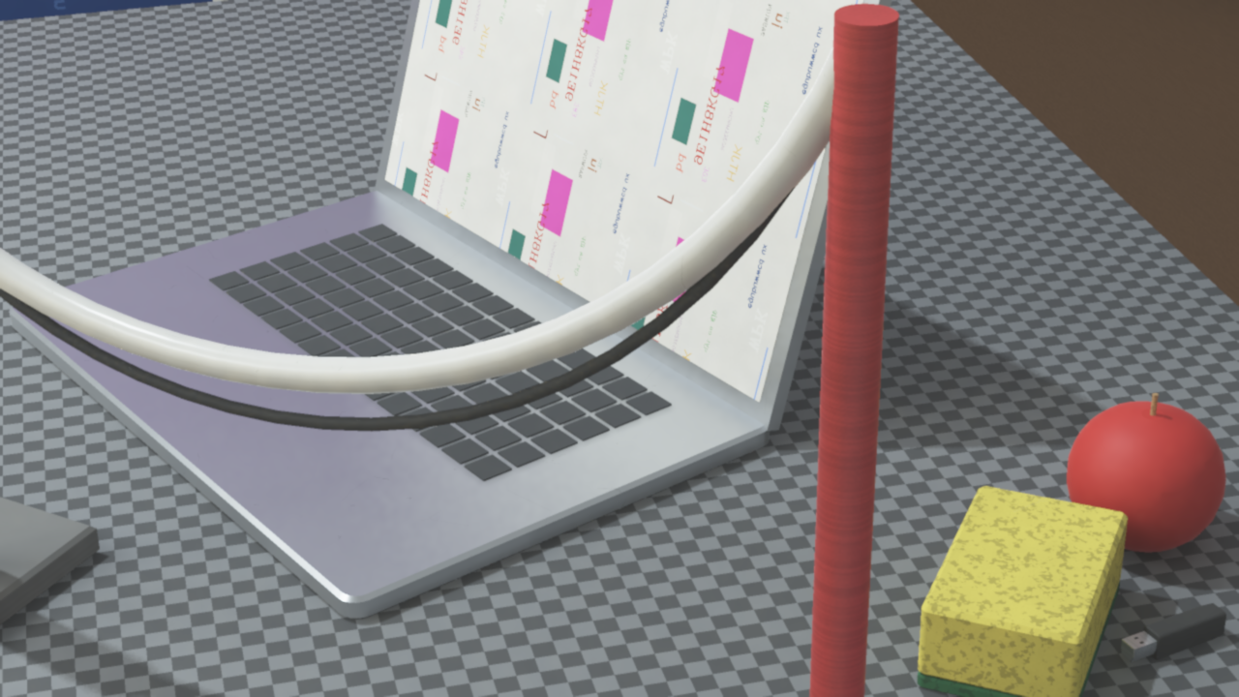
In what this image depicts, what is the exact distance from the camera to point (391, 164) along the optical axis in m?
1.28

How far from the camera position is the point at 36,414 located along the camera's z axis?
1094 millimetres

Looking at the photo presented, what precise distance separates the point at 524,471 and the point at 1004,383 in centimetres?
25.8

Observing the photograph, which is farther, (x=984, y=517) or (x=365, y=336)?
(x=365, y=336)

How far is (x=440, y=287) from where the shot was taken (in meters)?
1.19

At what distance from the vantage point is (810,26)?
3.348 ft

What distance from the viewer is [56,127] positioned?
1.42m

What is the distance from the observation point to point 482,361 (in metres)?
0.74

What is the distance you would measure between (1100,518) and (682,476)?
20.0cm

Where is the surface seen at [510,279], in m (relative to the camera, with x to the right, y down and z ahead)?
(-0.059, -0.038, 1.192)

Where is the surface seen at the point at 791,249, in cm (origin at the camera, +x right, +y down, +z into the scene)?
(8.1, -4.7, 103.5)

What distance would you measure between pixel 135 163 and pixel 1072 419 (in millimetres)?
615

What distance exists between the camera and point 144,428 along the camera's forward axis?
1061 millimetres

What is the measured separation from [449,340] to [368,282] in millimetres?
83

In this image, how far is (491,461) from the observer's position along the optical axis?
1025 mm

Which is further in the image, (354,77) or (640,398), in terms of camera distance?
(354,77)

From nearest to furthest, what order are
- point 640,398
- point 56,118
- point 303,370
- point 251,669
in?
point 303,370, point 251,669, point 640,398, point 56,118
